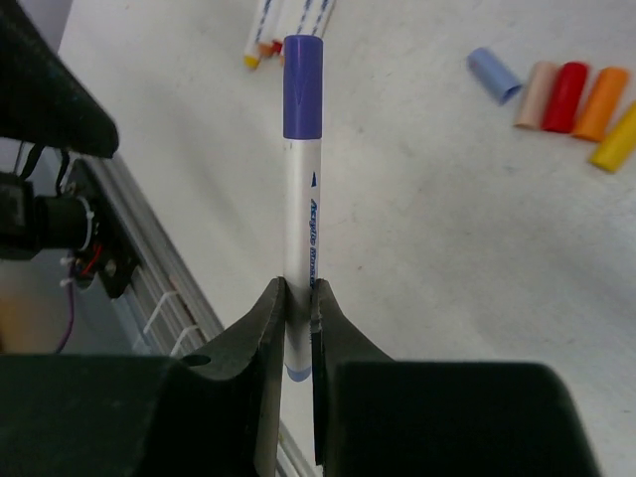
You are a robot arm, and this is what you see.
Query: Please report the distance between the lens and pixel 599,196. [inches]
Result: 7.0 in.
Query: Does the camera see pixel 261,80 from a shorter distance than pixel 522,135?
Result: No.
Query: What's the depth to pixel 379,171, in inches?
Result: 9.7 in.
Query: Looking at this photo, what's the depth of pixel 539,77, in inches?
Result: 7.3 in.
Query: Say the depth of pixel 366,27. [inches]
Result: 10.0 in.
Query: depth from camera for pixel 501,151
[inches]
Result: 8.0 in.
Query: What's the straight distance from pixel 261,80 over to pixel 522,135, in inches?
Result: 8.0 in.
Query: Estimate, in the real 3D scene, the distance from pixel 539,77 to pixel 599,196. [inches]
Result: 2.5 in.
